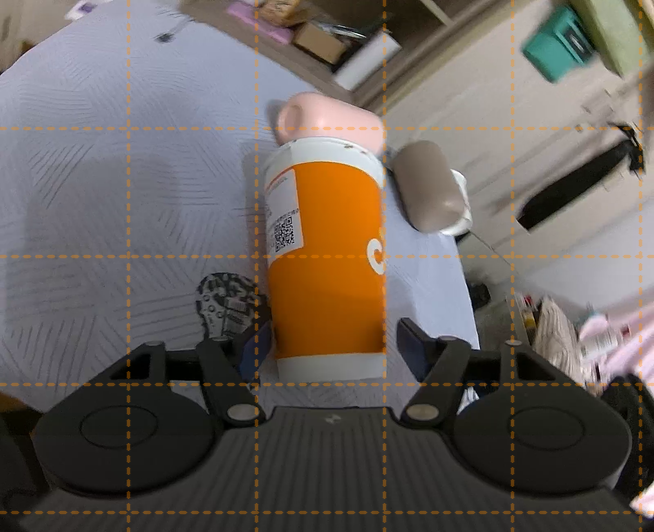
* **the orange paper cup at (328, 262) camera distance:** 14.0 cm
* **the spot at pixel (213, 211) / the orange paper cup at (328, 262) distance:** 9.4 cm
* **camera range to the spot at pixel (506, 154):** 69.5 cm
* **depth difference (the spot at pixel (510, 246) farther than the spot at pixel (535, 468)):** 104.6 cm
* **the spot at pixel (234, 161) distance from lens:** 22.1 cm
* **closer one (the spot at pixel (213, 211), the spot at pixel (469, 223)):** The spot at pixel (213, 211)
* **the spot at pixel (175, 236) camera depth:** 16.1 cm
